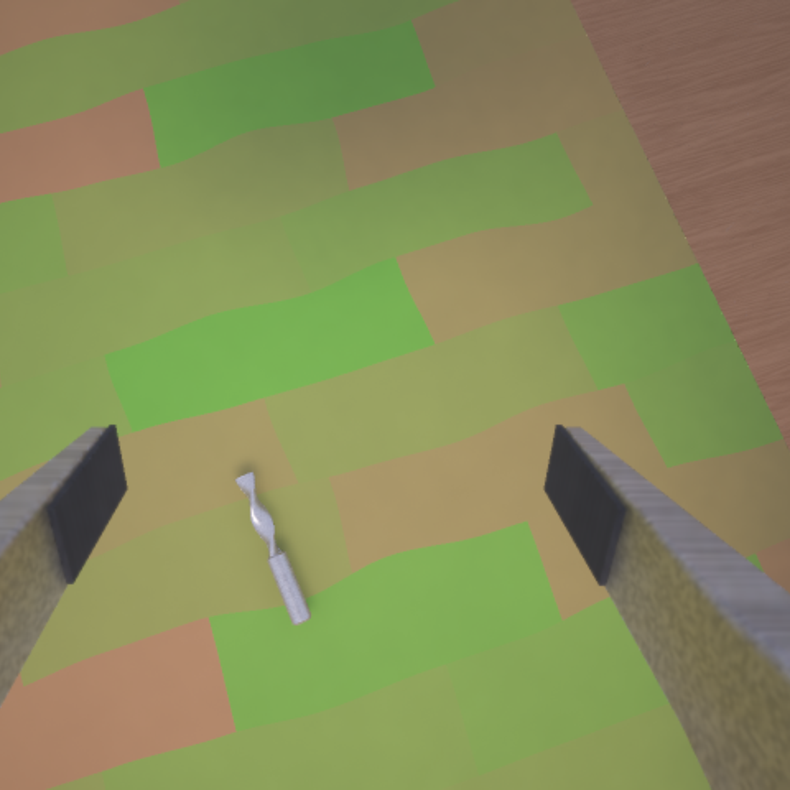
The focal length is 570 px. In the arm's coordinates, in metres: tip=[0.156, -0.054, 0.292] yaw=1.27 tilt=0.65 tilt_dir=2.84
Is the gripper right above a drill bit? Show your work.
Drill bit: pixel (277, 555)
Where the gripper would land, going straight down: (334, 490)
Error right in the picture ≈ -0.029 m
Error up in the picture ≈ -0.034 m
Picture right, in the arm's axes = (cos(yaw), sin(yaw)) = (cos(1.27), sin(1.27)) = (0.296, 0.955)
Picture up, in the arm's axes = (-sin(yaw), cos(yaw)) = (-0.955, 0.296)
Move = error right × picture right + error up × picture up = -0.029 × (0.296, 0.955) + (-0.034) × (-0.955, 0.296) = (0.024, -0.038) m
Target = tip + move = (0.156, -0.054) + (0.024, -0.038) = (0.180, -0.092) m
Distance to move = √(0.024² + (-0.038)²) = 0.045 m
Lined up (within 0.02 m)? 0.045 ≥ 0.02, so no
